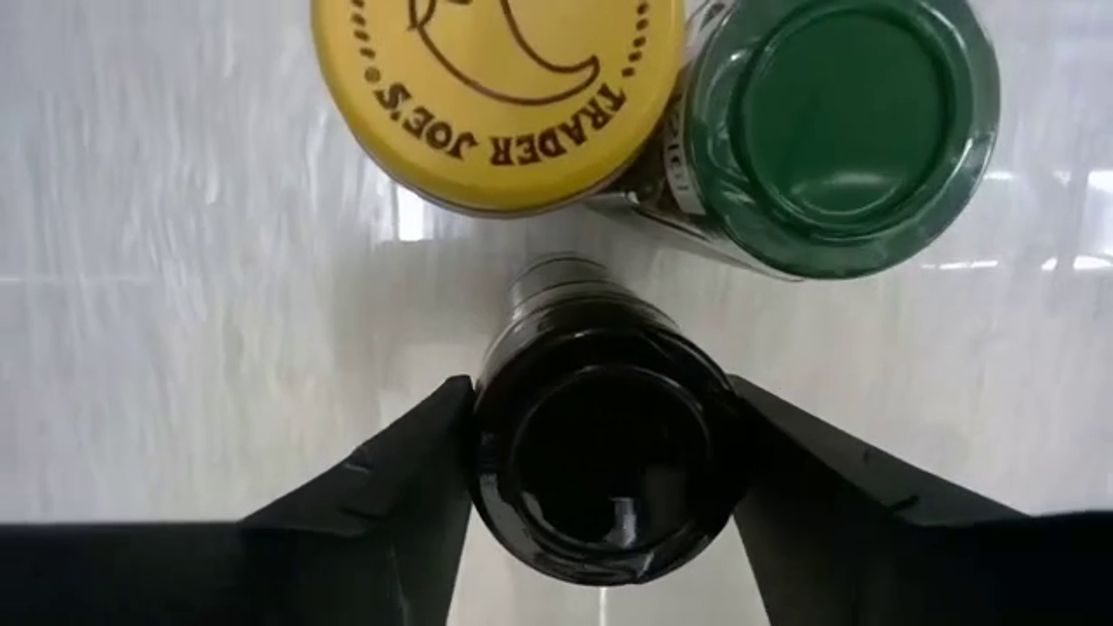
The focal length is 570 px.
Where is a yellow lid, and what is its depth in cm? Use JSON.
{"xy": [499, 94], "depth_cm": 7.5}
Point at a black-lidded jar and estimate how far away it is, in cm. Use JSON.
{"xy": [609, 468], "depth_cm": 8.9}
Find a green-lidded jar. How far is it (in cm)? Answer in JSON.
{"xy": [809, 171], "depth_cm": 7.9}
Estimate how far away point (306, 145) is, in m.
0.177
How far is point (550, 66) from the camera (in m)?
0.075
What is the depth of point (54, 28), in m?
0.166
